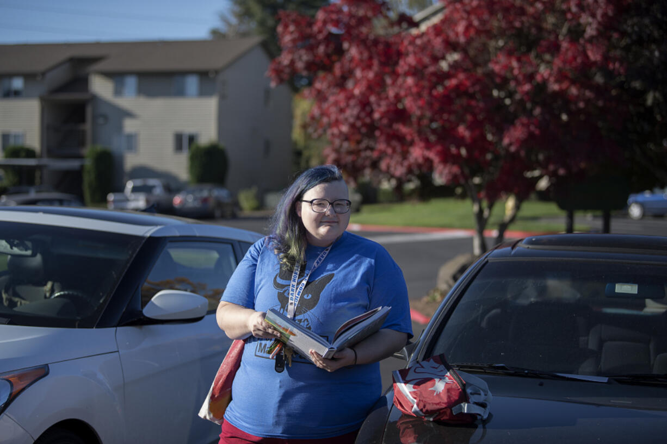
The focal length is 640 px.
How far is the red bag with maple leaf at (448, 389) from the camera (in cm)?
242.6
